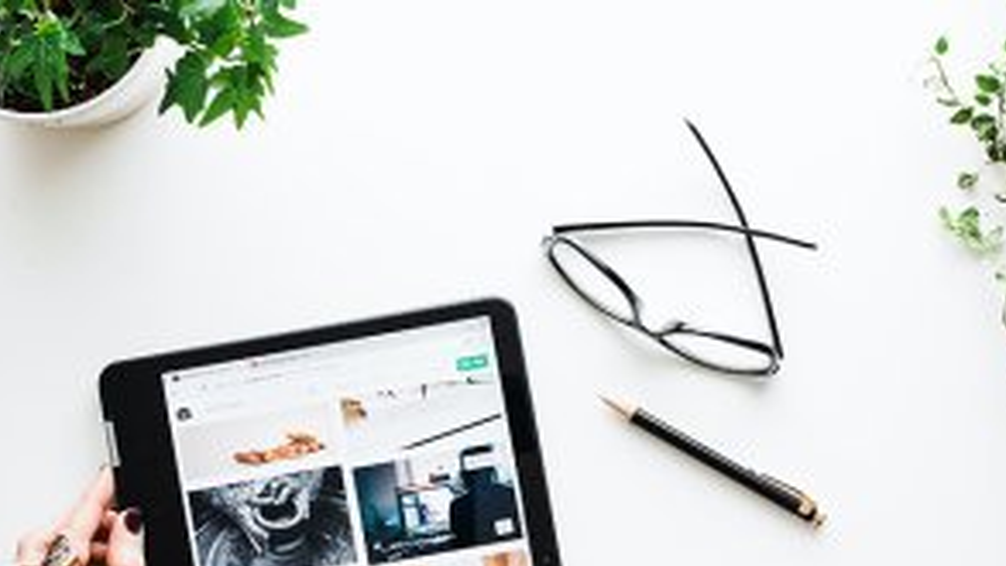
What's your best estimate of how long the black pencil at 722,464 is? Reply in plain English. Roughly 0.13 m at its longest.
Not the length, the width: how wide is the eyeglasses? Reply in plain English. 0.14 m wide.
If I'm looking through this camera, how far away is the black pencil at 722,464? Reply in plain English. The depth is 1.54 m.
Distance between the eyeglasses at 674,334 and the black pencil at 722,464 please
Reply in plain English. It's about 0.08 m.
